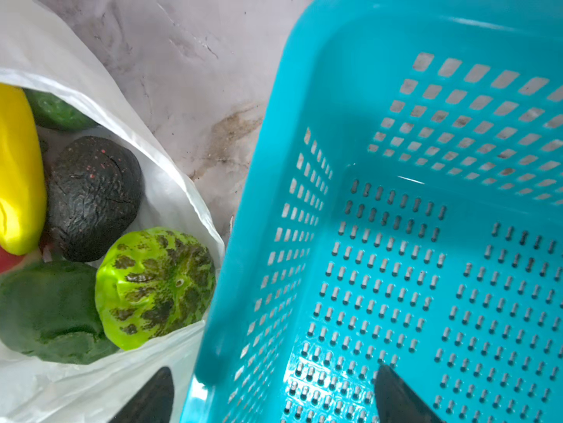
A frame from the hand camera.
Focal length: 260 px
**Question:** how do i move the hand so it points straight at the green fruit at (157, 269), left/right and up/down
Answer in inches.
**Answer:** 2.6 inches to the left; 0.0 inches up

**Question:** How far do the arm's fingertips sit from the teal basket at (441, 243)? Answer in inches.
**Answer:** 6.1 inches

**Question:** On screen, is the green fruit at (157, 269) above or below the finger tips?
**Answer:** above

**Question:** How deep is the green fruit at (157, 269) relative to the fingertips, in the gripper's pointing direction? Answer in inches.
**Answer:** 2.6 inches

